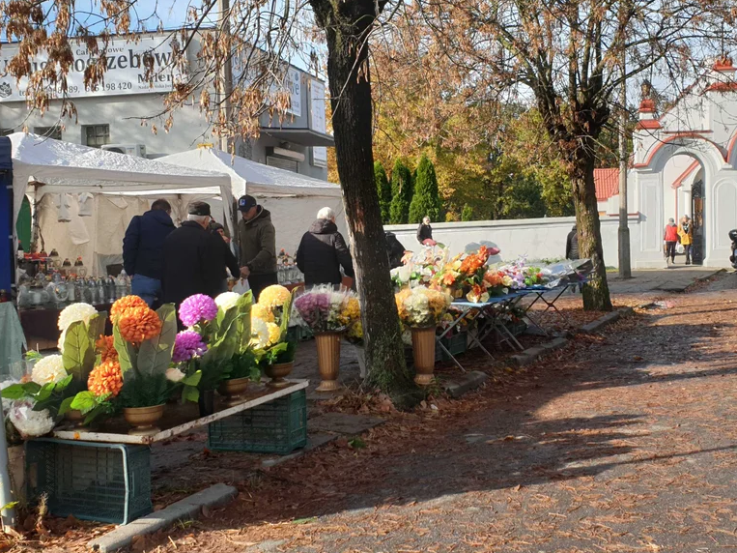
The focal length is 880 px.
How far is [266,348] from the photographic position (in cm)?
594

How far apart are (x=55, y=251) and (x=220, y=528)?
11279 millimetres

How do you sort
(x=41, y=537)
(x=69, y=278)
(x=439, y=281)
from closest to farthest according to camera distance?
(x=41, y=537) < (x=439, y=281) < (x=69, y=278)

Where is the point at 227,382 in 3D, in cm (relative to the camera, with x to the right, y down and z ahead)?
(-85, 64, 536)

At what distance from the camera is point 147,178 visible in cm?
1061

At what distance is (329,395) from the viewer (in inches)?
310

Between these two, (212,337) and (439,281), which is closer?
(212,337)

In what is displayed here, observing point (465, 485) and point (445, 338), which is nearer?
point (465, 485)

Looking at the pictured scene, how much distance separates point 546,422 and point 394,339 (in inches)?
59.8

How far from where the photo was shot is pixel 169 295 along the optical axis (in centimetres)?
887

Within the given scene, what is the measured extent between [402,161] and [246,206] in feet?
81.9

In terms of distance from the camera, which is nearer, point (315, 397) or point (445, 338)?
point (315, 397)

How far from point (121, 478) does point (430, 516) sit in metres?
1.62

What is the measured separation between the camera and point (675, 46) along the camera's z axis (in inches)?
490

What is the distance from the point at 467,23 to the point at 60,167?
4.75 meters

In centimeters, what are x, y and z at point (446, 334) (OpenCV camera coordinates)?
(84, 62, 935)

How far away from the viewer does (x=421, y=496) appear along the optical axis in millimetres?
5058

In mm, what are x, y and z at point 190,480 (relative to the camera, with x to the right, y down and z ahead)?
(-1077, 1242, 5418)

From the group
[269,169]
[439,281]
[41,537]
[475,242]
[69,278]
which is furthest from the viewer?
[475,242]

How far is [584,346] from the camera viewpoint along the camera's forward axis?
1136cm

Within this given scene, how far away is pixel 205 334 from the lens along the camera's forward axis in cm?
529

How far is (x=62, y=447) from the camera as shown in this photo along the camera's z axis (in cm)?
475

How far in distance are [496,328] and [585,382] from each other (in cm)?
193
